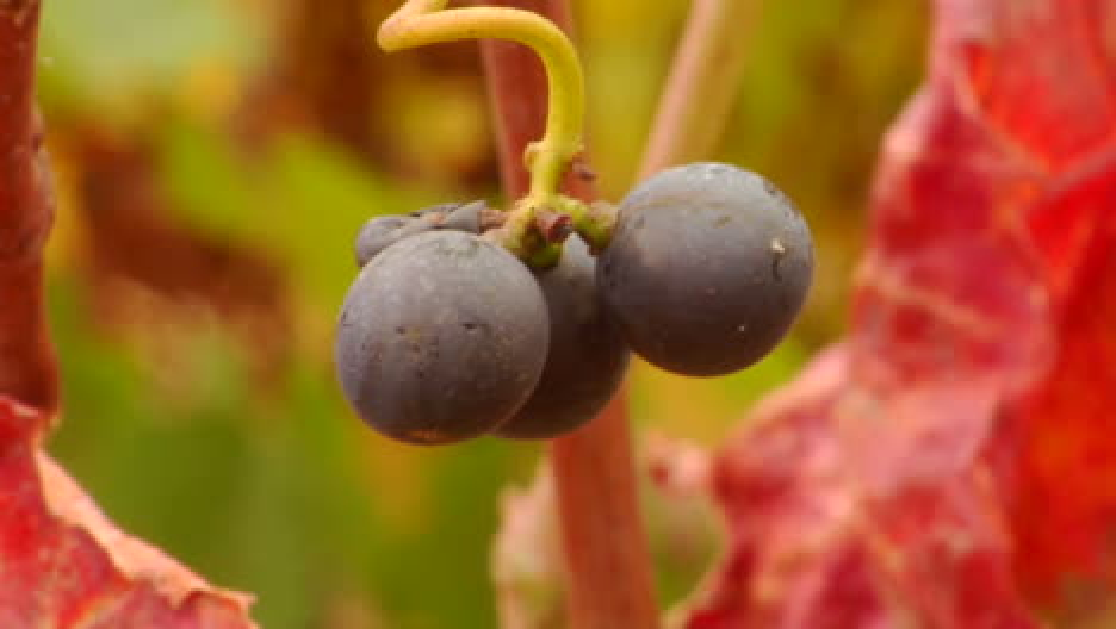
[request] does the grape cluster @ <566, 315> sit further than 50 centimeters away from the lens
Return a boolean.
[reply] false
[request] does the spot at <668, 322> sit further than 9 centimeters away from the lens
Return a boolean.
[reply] true
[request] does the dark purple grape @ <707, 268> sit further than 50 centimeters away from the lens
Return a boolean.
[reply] false
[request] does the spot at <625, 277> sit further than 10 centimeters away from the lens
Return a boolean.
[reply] true
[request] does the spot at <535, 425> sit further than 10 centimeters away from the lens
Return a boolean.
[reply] true
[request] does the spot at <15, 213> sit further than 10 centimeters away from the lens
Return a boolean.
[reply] true
